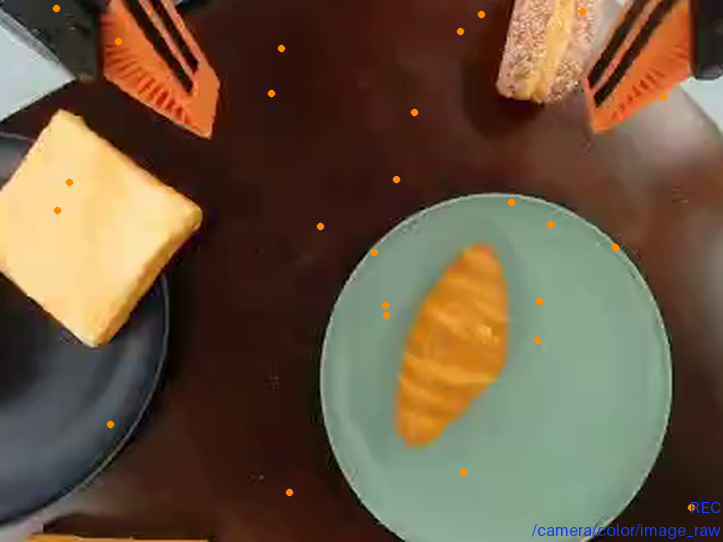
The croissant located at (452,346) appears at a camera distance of 30.5 centimetres.
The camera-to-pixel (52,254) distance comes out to 31.3 centimetres.
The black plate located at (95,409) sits 33.2 centimetres from the camera.
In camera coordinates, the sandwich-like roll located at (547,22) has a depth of 29.9 centimetres.
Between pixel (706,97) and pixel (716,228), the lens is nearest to pixel (716,228).
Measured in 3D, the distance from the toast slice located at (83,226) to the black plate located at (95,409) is 11.9 centimetres.
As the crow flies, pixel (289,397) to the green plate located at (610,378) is 23.1 centimetres.
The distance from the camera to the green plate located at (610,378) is 34.0 centimetres.
